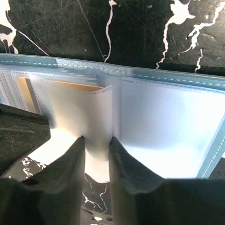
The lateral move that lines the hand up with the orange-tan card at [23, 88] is 2 inches left.
